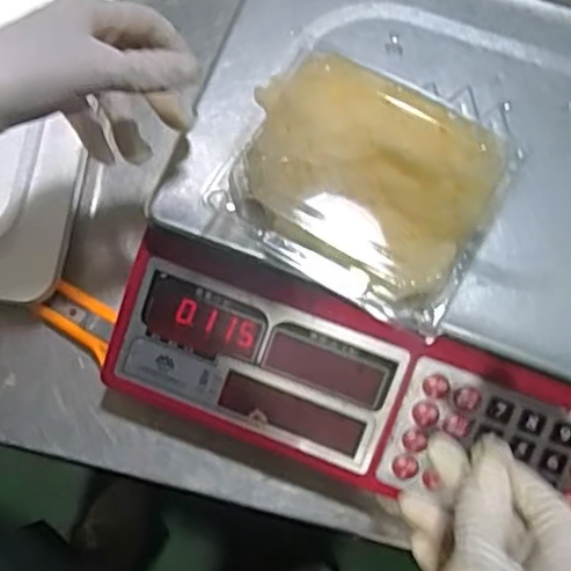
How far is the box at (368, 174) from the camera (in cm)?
39.7
